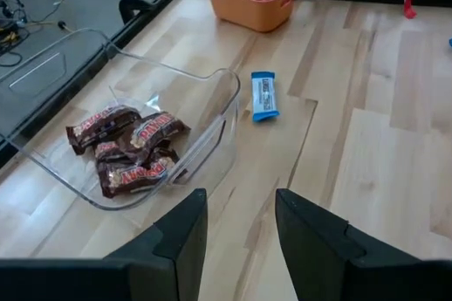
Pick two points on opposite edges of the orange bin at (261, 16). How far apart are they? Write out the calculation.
Actual span ≈ 13.8 cm
Edges: (215, 11), (291, 11)
Apparent span = 291 - 215 = 76 px
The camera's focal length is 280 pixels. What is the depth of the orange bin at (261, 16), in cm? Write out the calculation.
Depth = focal length · actual span / apparent span = 280 · 13.8 / 76 = 50.8 cm
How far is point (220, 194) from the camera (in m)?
0.310
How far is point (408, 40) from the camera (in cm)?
43.0
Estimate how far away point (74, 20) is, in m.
2.706
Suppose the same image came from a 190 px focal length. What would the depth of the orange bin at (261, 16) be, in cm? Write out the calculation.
Depth = focal length · actual span / apparent span = 190 · 13.8 / 76 = 34.5 cm
